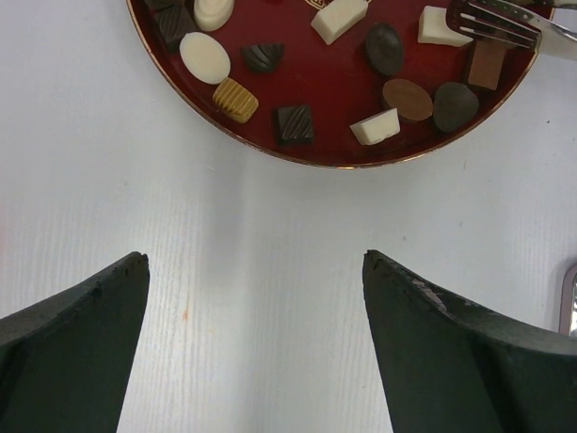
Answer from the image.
The forward distance from the fingertips along the gripper's axis to the red plate near (326, 161) is 4.6 inches.
Distance from the claw tips to the chocolate near (205, 57) is estimated at 6.9 inches.
Compared with the jaws, the red plate near (326, 161) is off to the right.
